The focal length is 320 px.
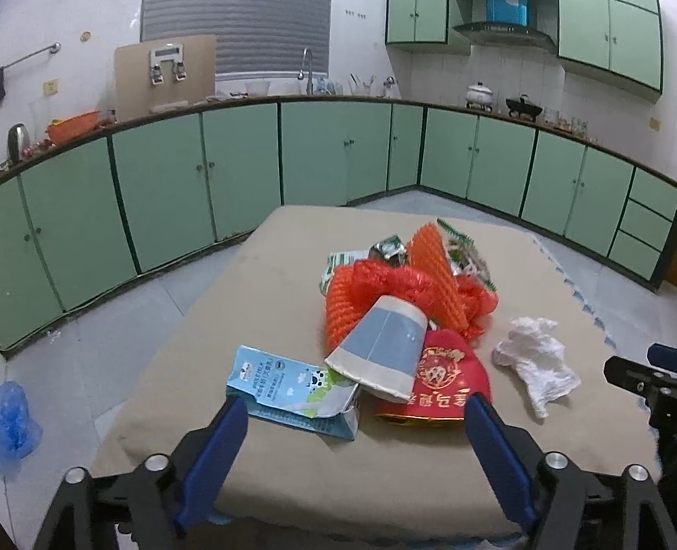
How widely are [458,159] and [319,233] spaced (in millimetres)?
2117

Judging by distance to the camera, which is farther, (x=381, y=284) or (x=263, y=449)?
(x=381, y=284)

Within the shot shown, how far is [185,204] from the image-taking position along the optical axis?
4.566 feet

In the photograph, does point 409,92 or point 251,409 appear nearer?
point 251,409

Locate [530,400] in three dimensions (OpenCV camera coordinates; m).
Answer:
(0.187, 0.118, 0.252)

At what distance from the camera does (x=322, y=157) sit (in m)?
1.834

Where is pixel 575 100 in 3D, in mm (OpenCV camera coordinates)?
(1805, -1457, 1706)

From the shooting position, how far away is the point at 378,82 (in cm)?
249.1

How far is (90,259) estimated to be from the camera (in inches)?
44.15

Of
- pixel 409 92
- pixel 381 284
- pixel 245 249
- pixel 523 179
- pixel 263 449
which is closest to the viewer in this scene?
pixel 263 449

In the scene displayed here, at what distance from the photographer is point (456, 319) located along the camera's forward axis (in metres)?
0.297

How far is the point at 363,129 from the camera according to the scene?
6.423 ft

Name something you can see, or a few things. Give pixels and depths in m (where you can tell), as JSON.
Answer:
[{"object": "paper cup", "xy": [382, 351], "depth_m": 0.239}, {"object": "orange mesh netting", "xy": [387, 289]}, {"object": "flattened blue milk carton", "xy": [294, 398], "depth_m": 0.246}]

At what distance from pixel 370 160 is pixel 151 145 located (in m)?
1.434

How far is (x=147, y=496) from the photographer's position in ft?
0.169

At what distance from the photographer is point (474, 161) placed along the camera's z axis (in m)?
2.157

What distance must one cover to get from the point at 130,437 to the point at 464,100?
10.221 feet

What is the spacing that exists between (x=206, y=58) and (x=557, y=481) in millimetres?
1884
